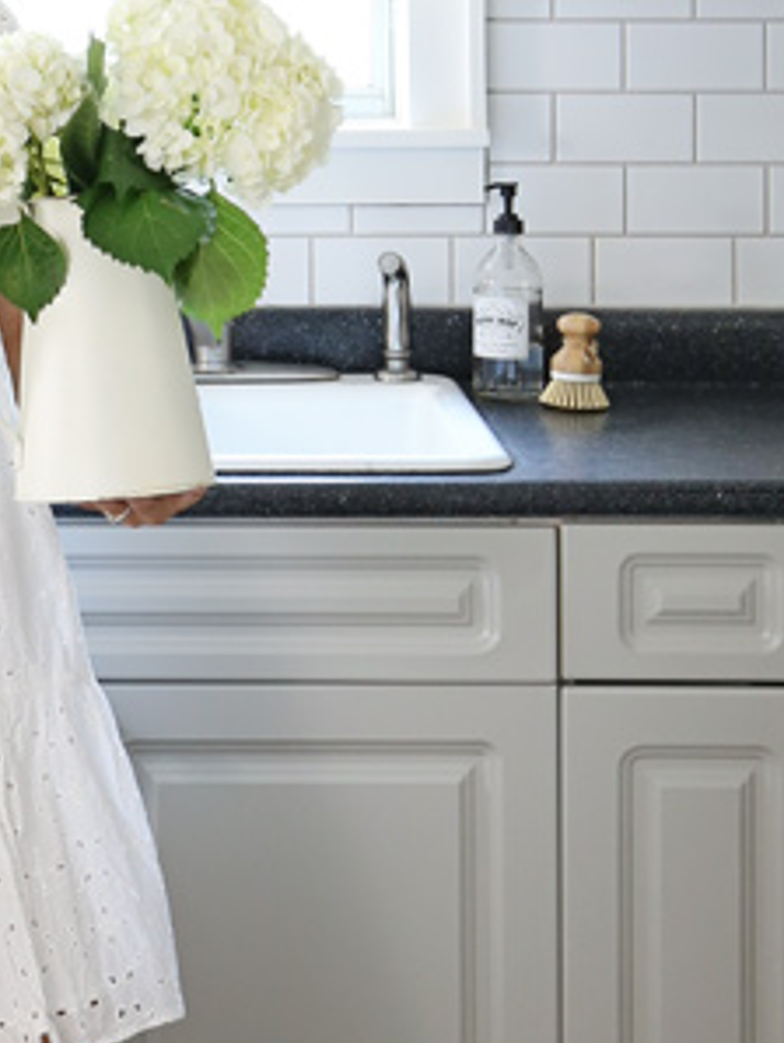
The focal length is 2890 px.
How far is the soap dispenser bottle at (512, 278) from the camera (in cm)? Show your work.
Edge pixels: (508, 181), (508, 400)
Real span ≈ 24.9 cm
Span in the image = 400 − 181 = 219 px
Distance from the camera = focal length × real span ÷ span in the image = 2890 × 24.9 ÷ 219 = 328.6 cm
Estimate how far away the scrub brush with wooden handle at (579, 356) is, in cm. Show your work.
Edge pixels: (575, 311), (575, 412)
Real span ≈ 11.2 cm
Span in the image = 412 − 311 = 101 px
Distance from the camera = focal length × real span ÷ span in the image = 2890 × 11.2 ÷ 101 = 320.5 cm
